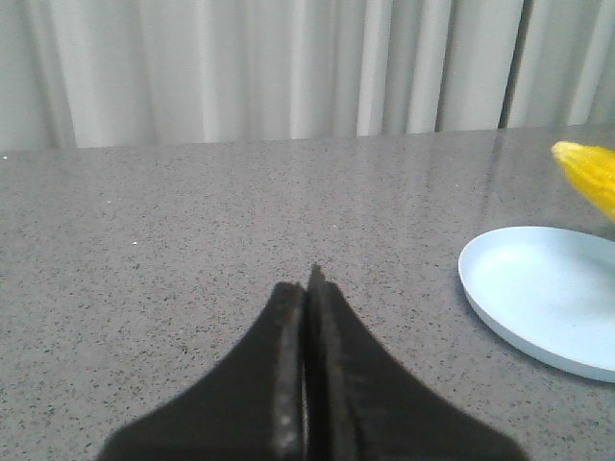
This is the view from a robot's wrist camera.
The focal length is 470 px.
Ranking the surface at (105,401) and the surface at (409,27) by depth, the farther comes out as the surface at (409,27).
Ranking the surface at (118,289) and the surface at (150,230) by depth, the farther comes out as the surface at (150,230).
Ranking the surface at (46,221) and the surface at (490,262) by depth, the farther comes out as the surface at (46,221).
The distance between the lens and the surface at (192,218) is 50 cm.
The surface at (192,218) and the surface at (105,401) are 24 cm apart.
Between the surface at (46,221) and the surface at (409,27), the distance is 55 cm.
